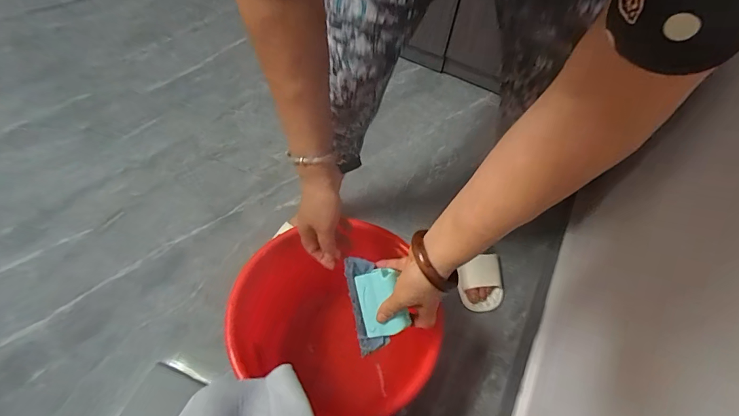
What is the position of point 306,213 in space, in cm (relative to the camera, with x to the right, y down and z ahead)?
(-7.9, 0.7, 47.9)

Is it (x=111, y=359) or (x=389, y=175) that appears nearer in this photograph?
(x=111, y=359)

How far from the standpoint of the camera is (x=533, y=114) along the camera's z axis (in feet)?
1.057

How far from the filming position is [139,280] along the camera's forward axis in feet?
3.012

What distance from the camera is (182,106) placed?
1279mm

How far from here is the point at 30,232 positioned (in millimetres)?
966

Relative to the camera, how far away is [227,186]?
1.079m

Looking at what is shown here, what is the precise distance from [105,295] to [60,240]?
22.4cm

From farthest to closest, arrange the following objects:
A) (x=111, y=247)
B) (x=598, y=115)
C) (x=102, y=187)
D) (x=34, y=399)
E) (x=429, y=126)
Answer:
1. (x=429, y=126)
2. (x=102, y=187)
3. (x=111, y=247)
4. (x=34, y=399)
5. (x=598, y=115)

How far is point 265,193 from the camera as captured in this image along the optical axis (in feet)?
3.554

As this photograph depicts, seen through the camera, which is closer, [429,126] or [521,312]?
[521,312]

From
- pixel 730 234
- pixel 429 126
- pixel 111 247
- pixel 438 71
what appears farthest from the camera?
pixel 438 71

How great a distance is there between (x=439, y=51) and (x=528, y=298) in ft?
2.889

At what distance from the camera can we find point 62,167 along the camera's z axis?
110.3cm

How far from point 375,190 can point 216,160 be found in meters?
0.488

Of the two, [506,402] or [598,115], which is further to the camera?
[506,402]

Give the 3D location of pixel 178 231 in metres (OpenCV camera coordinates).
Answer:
(-0.504, 0.062, 1.006)

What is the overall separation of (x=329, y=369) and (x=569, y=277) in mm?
521

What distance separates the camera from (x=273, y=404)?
0.339 meters

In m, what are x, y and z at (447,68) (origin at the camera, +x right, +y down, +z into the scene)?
(0.292, -0.521, 1.430)

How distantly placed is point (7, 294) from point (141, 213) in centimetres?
32.5

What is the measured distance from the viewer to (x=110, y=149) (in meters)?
1.143

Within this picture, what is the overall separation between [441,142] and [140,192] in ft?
2.981
